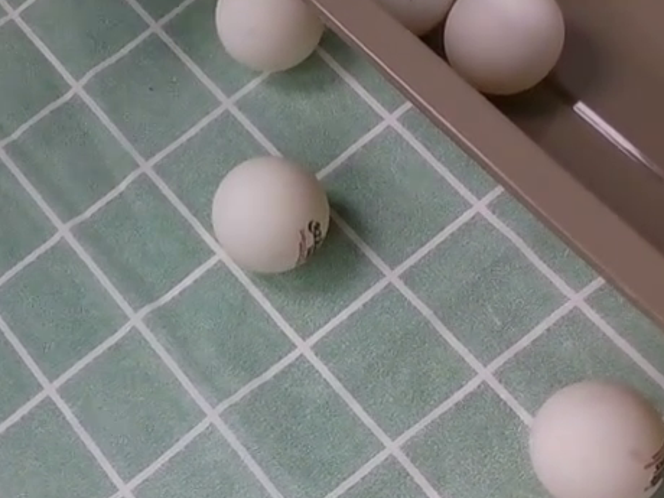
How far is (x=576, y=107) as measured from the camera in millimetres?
471

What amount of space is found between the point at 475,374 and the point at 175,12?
189 millimetres

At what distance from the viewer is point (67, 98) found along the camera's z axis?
50.6 centimetres

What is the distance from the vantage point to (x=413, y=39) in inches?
15.26

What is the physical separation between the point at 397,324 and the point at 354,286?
21mm

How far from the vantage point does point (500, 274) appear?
0.452 m

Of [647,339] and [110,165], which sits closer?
[647,339]

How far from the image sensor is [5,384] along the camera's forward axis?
1.507ft

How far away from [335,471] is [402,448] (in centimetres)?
2.3

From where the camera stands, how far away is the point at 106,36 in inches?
20.26

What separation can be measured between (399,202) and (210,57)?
0.321 feet

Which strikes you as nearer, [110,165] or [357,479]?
[357,479]

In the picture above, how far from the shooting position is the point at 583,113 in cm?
47.0

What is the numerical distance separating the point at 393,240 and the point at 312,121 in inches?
2.27

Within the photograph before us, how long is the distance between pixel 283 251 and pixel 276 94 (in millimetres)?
81

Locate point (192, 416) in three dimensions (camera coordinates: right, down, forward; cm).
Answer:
(-4.8, 5.8, 44.5)

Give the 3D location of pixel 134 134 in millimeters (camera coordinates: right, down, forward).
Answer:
(-75, -44, 495)

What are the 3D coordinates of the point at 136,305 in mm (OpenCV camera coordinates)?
(-70, 20, 465)

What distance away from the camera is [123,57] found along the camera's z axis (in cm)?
51.0

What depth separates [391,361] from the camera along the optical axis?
1.457 feet
